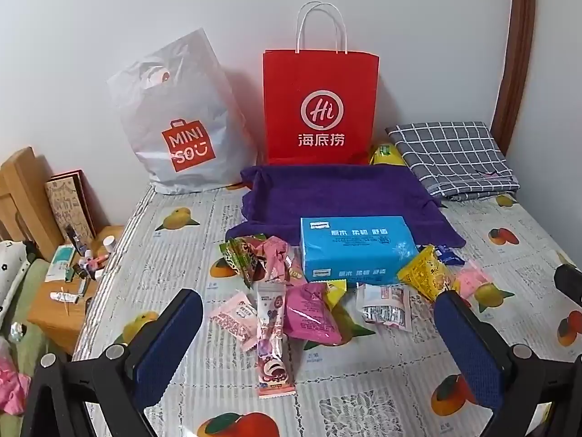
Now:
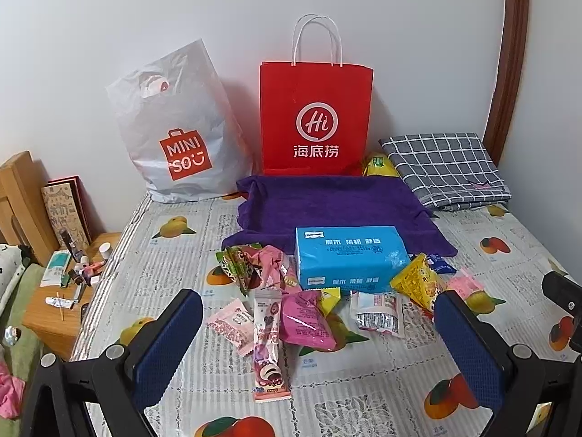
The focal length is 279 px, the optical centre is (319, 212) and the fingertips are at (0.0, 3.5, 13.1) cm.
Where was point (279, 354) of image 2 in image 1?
[284, 348]
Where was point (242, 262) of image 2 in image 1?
[246, 254]
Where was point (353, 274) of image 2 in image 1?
[360, 266]
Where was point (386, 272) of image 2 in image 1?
[393, 263]
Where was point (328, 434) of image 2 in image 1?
[332, 431]
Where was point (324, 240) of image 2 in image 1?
[329, 231]
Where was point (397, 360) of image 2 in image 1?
[404, 355]
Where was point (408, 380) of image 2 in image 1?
[415, 375]
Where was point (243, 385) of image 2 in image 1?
[247, 380]
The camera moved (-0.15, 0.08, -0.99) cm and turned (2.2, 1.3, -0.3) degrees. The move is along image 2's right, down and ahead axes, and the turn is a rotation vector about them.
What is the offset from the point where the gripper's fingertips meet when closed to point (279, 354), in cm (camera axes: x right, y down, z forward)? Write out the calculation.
Match in image 1: (284, 348)
Lens distortion: too large to triangulate
Depth by eye ≈ 26.2 cm
Right of the camera ≈ -4.1 cm
Down from the camera ≈ 14.7 cm
From the fingertips = (right, down, depth) − fingertips = (-4.1, 14.7, 26.2) − (0.0, 3.5, 13.1) = (-4.1, 11.2, 13.1) cm
Between the fingers? no
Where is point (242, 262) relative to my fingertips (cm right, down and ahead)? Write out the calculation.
Match in image 1: (246, 254)
Lens distortion: small
Corrected for the turn = (246, 254) rotated by (-2.2, -1.3, 0.3) degrees = (238, 265)
Parallax in x = 238 − 242 = -4 px, too small to triangulate
Depth by eye ≈ 37.0 cm
Right of the camera ≈ -10.6 cm
Down from the camera ≈ 6.8 cm
From the fingertips = (right, down, depth) − fingertips = (-10.6, 6.8, 37.0) − (0.0, 3.5, 13.1) = (-10.6, 3.3, 23.9) cm
Between the fingers? no
